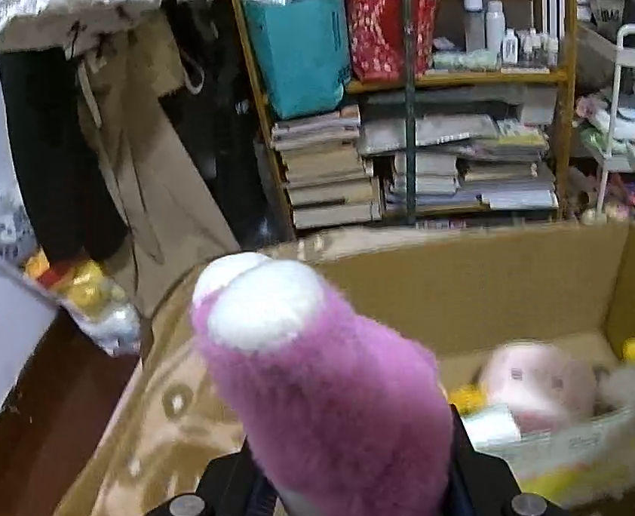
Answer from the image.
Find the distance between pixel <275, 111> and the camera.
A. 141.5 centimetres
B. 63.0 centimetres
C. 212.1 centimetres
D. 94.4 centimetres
D
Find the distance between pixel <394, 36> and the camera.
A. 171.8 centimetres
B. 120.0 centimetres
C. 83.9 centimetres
C
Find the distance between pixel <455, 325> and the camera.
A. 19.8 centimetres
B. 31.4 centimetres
B
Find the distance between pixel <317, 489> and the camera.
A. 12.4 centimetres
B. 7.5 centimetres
B
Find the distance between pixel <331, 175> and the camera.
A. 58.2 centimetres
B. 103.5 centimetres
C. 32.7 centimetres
B
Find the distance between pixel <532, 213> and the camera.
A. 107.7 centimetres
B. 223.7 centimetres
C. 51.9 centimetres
A
